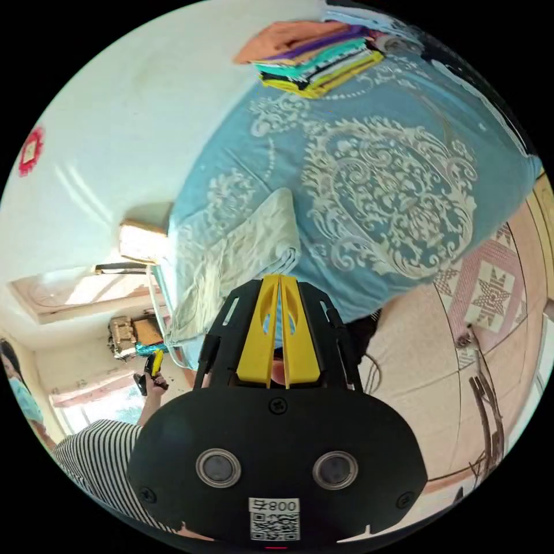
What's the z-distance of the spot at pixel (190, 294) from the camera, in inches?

37.8 in

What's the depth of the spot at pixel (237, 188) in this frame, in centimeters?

64.5 cm

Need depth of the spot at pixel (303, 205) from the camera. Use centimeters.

47.4 cm

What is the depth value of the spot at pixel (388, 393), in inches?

35.8 in

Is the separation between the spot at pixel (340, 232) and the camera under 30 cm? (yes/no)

no

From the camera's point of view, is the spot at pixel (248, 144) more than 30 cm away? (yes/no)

yes

